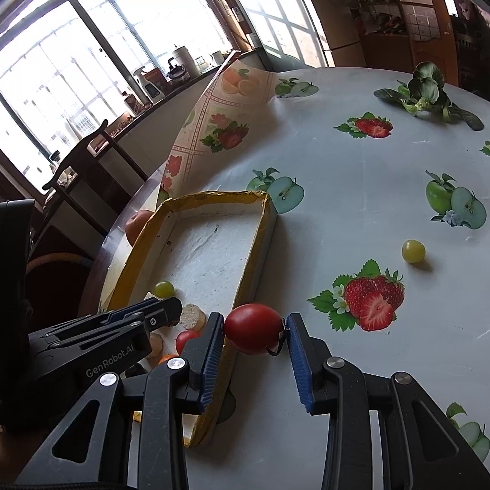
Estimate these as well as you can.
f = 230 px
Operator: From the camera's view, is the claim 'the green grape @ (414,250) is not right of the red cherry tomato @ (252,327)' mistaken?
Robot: yes
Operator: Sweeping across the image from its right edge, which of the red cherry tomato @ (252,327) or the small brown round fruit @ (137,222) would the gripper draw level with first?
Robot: the red cherry tomato
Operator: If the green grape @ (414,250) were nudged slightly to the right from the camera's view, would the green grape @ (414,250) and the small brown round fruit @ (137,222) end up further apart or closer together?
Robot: further apart
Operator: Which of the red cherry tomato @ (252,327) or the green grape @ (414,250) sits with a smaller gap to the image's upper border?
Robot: the green grape
